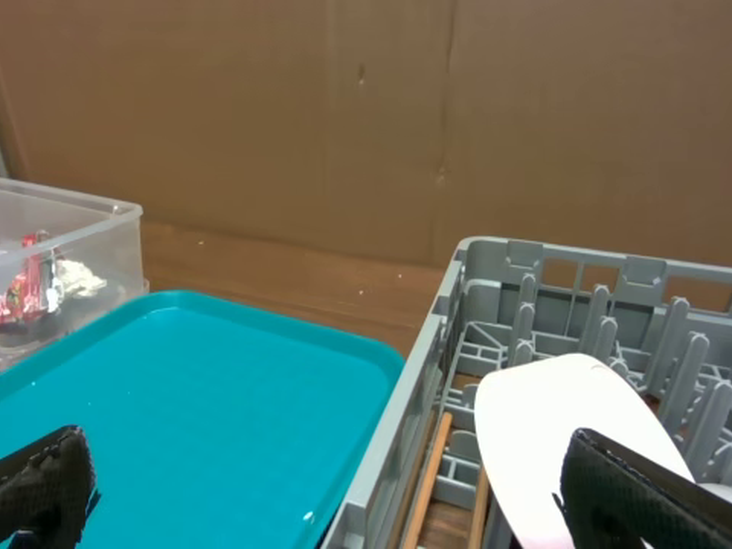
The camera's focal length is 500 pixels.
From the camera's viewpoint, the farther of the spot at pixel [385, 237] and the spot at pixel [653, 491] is the spot at pixel [385, 237].
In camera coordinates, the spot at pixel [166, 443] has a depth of 0.341 m.
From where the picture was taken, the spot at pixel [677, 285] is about 0.425 m away.
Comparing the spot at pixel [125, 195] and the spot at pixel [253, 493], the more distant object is the spot at pixel [125, 195].
